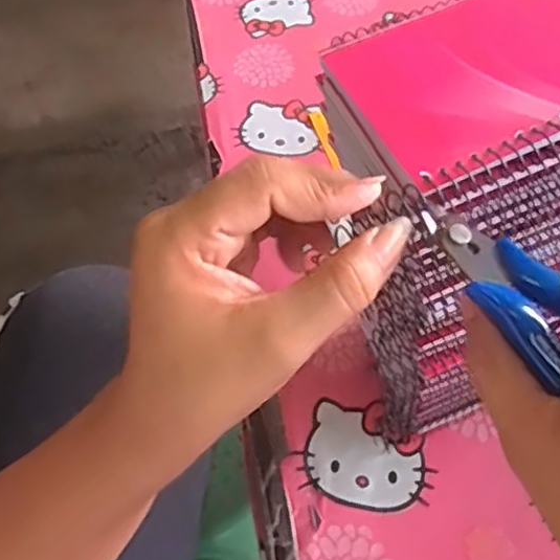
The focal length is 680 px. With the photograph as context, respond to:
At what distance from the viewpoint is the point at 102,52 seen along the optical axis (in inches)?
62.93

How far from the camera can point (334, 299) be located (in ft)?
0.728

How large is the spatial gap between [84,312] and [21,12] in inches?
53.49

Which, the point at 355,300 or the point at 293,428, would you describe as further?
the point at 293,428

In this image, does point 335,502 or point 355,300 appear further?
point 335,502

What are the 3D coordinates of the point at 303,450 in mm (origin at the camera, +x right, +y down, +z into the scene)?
(16, 115, 473)

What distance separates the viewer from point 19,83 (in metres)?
1.631

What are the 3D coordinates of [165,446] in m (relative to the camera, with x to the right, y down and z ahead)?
(-0.039, 0.056, 0.240)

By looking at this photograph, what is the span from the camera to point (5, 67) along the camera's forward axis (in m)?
1.600

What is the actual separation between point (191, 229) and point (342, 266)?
0.165ft

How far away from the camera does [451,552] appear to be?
1.423 feet

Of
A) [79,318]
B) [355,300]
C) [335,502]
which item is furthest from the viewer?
[335,502]

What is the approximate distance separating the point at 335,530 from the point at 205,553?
1.059 ft

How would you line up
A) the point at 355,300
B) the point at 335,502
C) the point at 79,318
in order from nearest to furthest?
1. the point at 355,300
2. the point at 79,318
3. the point at 335,502

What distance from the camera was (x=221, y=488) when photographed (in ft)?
2.380

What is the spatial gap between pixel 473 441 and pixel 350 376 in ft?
0.311

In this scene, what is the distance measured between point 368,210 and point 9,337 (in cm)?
26.4

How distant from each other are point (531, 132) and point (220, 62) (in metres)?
0.517

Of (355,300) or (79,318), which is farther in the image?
(79,318)

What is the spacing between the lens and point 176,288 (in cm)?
22.0

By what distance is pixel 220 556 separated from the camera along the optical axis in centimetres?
73.1

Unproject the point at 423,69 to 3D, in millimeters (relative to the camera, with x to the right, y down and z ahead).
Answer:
(57, -83, 262)

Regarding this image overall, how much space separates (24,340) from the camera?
408mm
